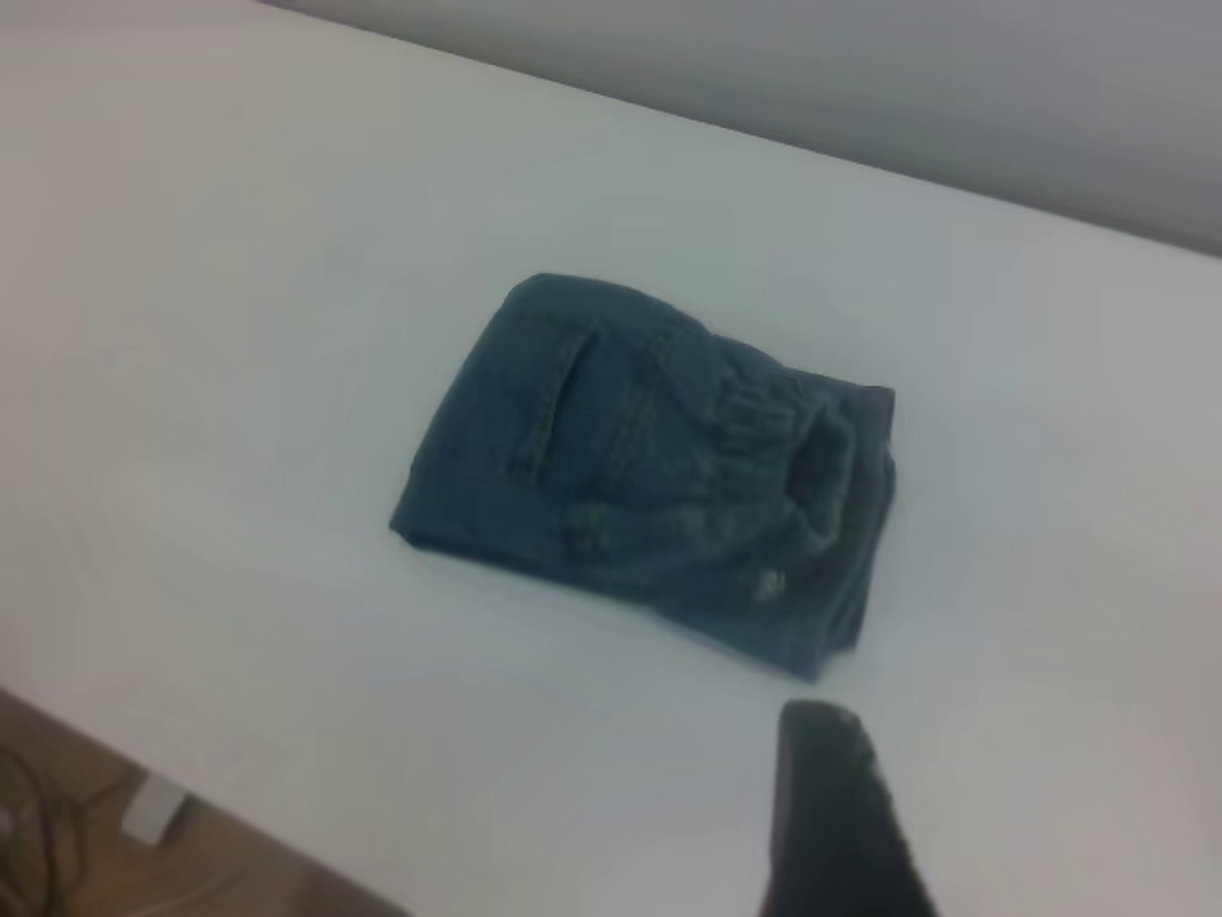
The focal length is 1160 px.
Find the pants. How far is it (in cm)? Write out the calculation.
Location: (611, 461)
Opposite edges: (447, 391), (878, 539)
Size in the image = √((878 − 447)² + (539 − 391)²) = 456 px
Real size ≈ 26.8 cm
Depth = focal length × real size / size in the image = 1160 × 26.8 / 456 = 68.2 cm
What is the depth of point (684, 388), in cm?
66.7
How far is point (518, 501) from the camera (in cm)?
65.8
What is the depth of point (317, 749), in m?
0.637
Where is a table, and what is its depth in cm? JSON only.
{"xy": [231, 287], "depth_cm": 82.5}
